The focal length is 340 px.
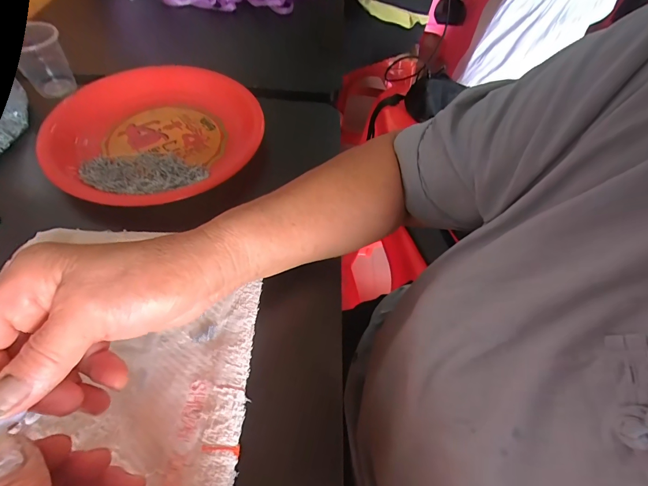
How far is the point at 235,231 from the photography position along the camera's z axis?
21.7 cm

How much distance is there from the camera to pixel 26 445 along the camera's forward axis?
15.4 cm

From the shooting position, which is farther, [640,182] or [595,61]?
[595,61]

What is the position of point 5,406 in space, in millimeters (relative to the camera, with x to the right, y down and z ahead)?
(-142, 73, 152)

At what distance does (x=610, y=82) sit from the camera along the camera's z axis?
0.18 meters

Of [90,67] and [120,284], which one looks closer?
[120,284]

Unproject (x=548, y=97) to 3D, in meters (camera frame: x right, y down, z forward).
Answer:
(0.136, -0.088, 0.206)

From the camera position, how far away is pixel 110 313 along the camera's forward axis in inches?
6.43

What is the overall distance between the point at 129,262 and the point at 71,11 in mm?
728

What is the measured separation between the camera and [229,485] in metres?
0.21

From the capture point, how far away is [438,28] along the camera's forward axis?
1.44 m

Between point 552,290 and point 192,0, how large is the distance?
26.69 inches

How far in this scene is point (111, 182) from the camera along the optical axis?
0.34 metres

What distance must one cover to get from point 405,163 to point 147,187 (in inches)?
9.78

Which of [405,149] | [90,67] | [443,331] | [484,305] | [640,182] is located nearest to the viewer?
[640,182]

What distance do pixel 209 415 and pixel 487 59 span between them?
4.933 ft

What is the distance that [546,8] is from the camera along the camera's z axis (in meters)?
1.19

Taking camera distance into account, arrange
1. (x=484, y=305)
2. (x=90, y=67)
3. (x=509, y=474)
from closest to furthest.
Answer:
1. (x=509, y=474)
2. (x=484, y=305)
3. (x=90, y=67)

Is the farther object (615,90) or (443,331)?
(443,331)

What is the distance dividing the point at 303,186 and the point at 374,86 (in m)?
1.33

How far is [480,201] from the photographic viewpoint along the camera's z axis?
251 mm

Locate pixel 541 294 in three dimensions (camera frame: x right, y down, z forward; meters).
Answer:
(0.119, 0.028, 0.186)

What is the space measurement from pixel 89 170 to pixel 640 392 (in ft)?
1.48
